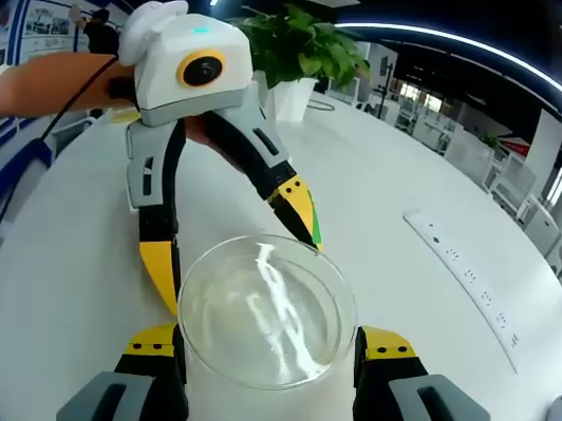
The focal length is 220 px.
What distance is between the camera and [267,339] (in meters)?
0.111

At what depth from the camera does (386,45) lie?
378.4 centimetres

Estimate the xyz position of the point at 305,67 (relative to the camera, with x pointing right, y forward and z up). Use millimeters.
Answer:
(49, 367, 278)

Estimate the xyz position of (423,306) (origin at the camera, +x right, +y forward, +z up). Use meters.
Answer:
(0.139, 0.171, -0.091)

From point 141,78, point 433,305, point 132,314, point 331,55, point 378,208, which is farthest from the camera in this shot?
point 331,55

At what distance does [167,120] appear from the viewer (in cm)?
13.0

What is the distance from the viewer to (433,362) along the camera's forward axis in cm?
12.3

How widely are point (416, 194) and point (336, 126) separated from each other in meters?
0.370

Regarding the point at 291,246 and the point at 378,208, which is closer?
the point at 291,246

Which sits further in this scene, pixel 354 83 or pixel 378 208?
pixel 354 83

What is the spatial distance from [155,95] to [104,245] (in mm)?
150

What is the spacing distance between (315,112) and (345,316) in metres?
0.765

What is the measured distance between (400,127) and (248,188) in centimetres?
492.2

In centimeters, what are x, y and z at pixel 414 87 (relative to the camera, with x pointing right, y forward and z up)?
(296.8, 377.9, 278.0)

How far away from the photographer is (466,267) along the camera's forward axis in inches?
8.85

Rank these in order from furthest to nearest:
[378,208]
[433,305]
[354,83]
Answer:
[354,83] → [378,208] → [433,305]

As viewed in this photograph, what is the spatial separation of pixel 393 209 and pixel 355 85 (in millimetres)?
2926

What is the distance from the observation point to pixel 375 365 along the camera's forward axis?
6.7 centimetres

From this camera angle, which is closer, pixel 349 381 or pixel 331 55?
pixel 349 381

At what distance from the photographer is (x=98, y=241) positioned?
0.165 meters

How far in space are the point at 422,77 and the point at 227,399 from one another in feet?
18.340

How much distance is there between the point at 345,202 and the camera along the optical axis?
29.1 cm

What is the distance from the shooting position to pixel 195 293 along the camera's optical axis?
123 millimetres
